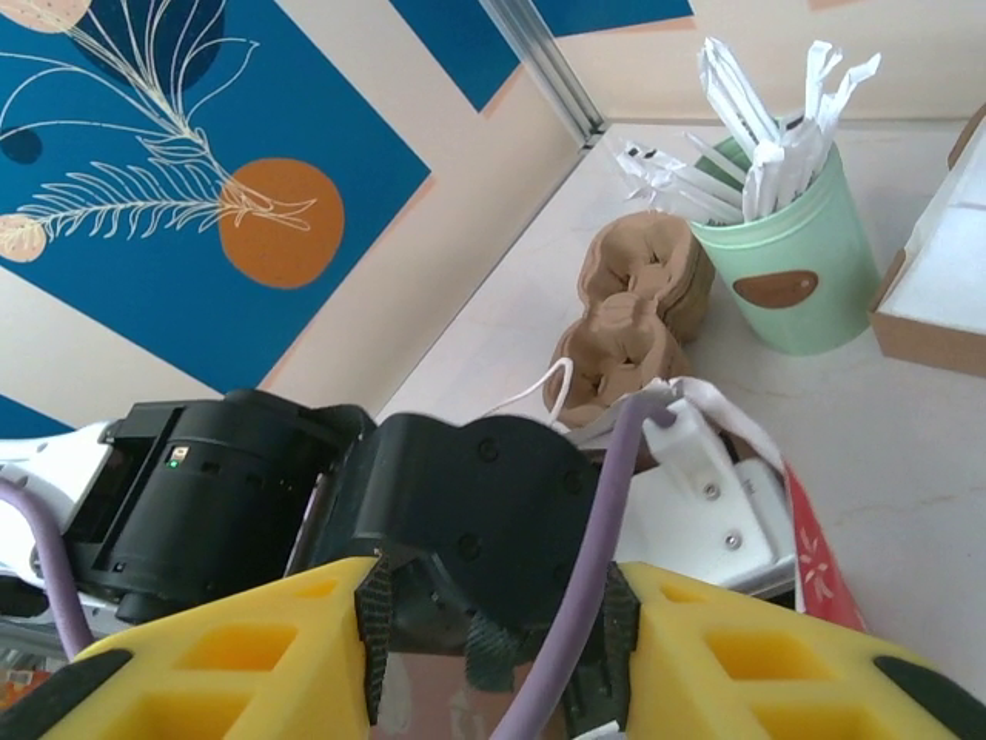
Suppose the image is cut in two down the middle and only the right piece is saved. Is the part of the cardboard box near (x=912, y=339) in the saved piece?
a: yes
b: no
a
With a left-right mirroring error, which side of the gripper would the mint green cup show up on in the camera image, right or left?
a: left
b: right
a
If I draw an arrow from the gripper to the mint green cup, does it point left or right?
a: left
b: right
b
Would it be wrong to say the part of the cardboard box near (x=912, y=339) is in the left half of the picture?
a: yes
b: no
a
